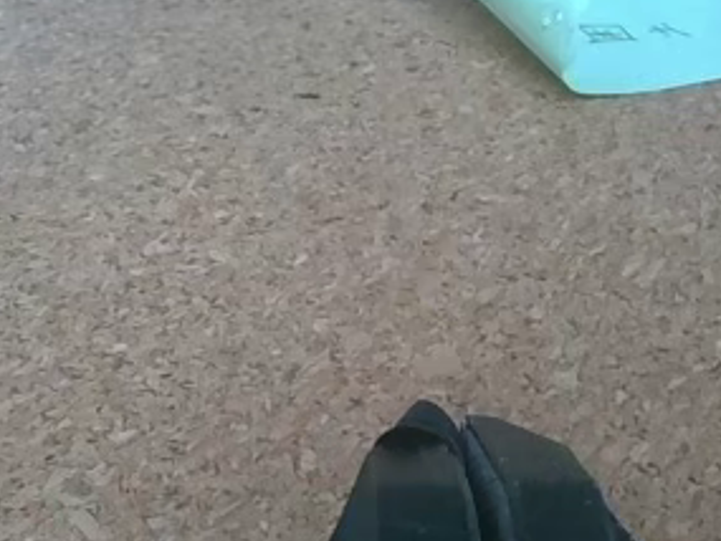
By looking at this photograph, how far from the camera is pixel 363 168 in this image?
163 millimetres

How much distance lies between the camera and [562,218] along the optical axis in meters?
0.15

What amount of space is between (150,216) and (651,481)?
83mm

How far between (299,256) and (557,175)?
0.05 m

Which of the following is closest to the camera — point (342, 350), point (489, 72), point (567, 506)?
point (567, 506)

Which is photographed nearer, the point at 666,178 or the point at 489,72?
the point at 666,178

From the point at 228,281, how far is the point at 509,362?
0.134 ft

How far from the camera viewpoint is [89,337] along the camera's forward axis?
0.429 ft

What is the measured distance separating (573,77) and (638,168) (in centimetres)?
3.1

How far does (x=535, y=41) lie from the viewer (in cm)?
19.3

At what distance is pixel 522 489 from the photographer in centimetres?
8.0

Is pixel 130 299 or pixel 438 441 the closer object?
pixel 438 441

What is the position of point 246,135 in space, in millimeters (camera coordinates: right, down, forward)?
(-19, -22, 170)

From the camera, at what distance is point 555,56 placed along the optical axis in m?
0.19

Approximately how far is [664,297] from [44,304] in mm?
85

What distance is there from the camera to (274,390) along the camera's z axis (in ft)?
0.41

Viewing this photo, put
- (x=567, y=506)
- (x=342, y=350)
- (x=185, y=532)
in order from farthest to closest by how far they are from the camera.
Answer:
(x=342, y=350), (x=185, y=532), (x=567, y=506)

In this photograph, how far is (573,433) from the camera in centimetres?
11.8

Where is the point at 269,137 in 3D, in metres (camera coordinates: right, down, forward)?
(-0.015, -0.022, 0.170)

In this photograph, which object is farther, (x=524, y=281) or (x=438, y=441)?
(x=524, y=281)

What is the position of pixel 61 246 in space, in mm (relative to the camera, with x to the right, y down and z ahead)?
(-43, -3, 146)

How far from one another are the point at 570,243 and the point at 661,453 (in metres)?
0.04

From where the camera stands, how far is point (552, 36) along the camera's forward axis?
7.70 inches
